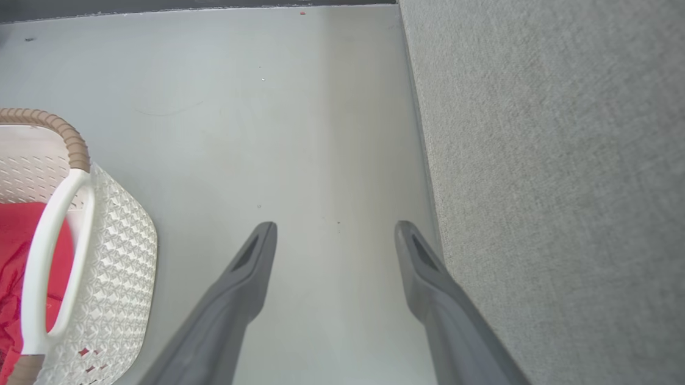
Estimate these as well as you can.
**Question:** how far away is the surface at x=152, y=347 from the camera in this shot
(Unit: cm)
**Answer:** 28.8

**Question:** Is the surface at x=104, y=100 at less than 68 centimeters from the camera?
**Answer:** yes

**Question:** the camera and the surface at x=580, y=15 less than 20 centimeters apart?
**Answer:** yes

